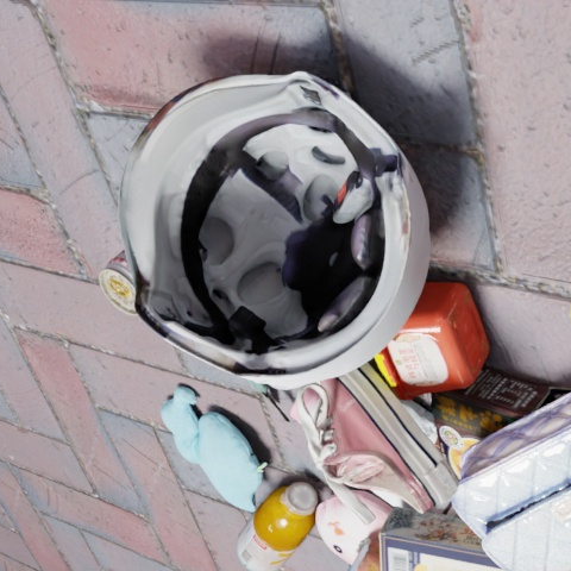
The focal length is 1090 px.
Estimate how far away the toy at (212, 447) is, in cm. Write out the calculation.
Endpoints: (162, 405), (258, 503)
True size ≈ 16.1 cm
Size in the image = √((258 - 162)² + (503 - 405)²) = 137 px
Depth = focal length · true size / size in the image = 1090 · 16.1 / 137 = 128.1 cm
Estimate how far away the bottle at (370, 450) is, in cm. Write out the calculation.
Endpoints: (292, 403), (453, 493)
True size ≈ 18.2 cm
Size in the image = √((453 - 292)² + (493 - 403)²) = 184 px
Depth = focal length · true size / size in the image = 1090 · 18.2 / 184 = 107.8 cm
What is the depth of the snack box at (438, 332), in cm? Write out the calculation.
Endpoints: (431, 281), (431, 392)
True size ≈ 9.3 cm
Size in the image = 392 - 281 = 111 px
Depth = focal length · true size / size in the image = 1090 · 9.3 / 111 = 91.3 cm
